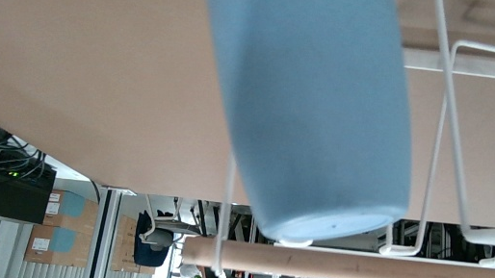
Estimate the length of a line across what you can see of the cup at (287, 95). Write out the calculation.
Actual size ≈ 6.6 cm
Endpoints: (223, 105), (405, 79)
Apparent size = √((405 - 223)² + (105 - 79)²) = 184 px
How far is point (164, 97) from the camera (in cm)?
40.7
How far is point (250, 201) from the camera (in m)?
0.14
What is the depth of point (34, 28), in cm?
30.8
